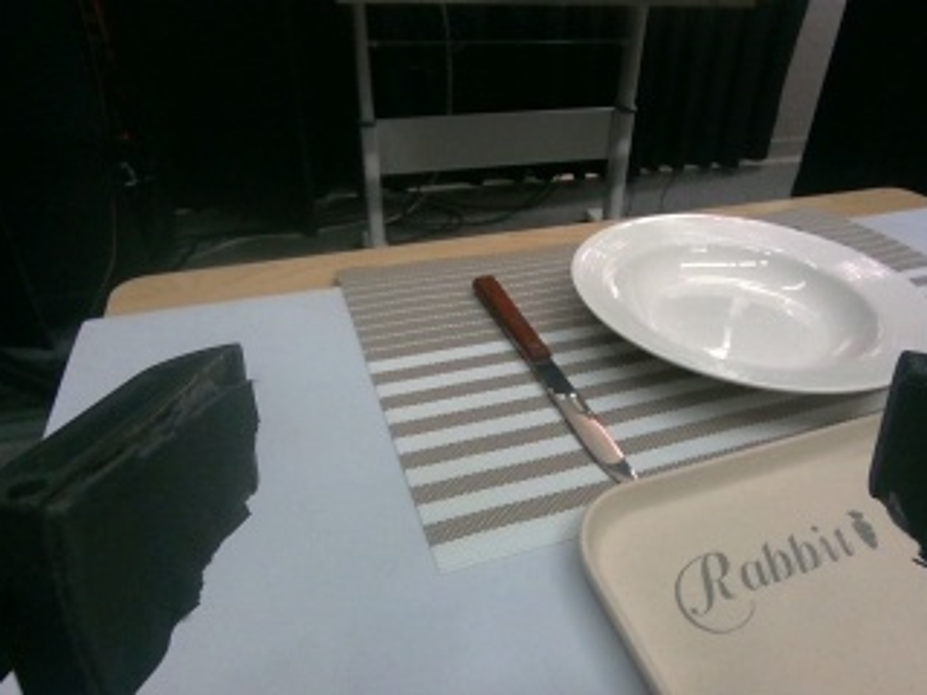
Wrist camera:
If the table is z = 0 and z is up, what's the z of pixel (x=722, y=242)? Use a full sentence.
Pixel (x=722, y=242) is 0.028 metres above the table.
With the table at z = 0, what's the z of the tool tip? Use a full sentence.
To bring its tips level with the table, the hand must descend 0.140 metres.
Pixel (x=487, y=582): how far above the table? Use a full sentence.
Relative to the table, the height of pixel (x=487, y=582) is 0.000 metres.
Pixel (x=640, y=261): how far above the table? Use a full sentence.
Measured up from the table, pixel (x=640, y=261) is at 0.025 metres.
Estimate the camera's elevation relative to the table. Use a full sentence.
The lens's height over the table is 0.208 metres.
